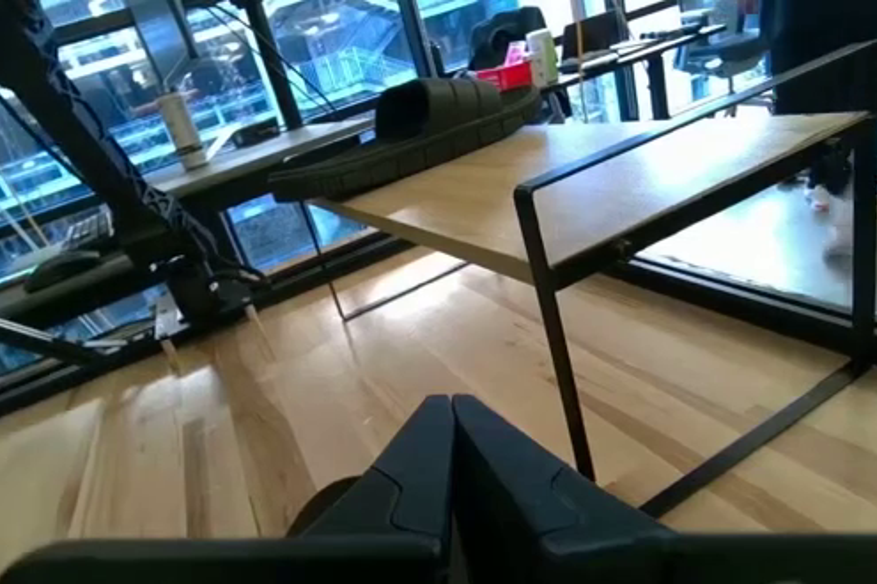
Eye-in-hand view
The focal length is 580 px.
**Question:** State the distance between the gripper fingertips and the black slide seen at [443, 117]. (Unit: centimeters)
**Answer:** 41.0 centimeters

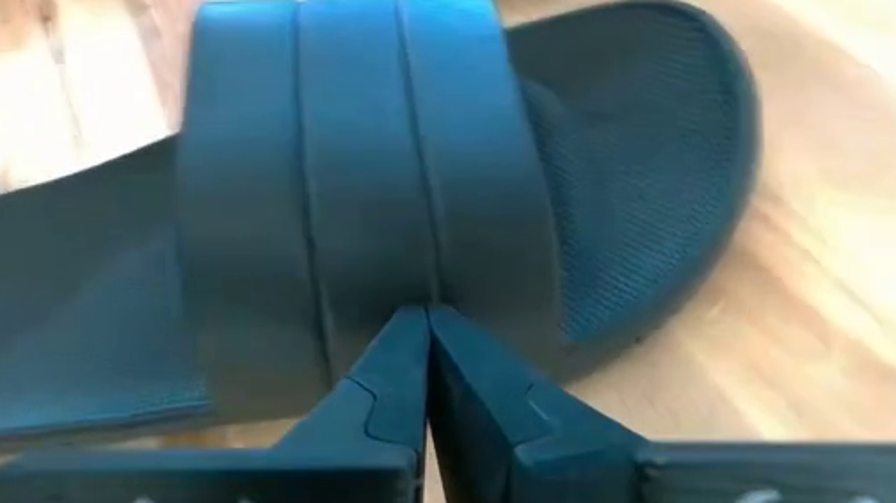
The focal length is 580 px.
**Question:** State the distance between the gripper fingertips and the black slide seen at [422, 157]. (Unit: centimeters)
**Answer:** 3.5 centimeters

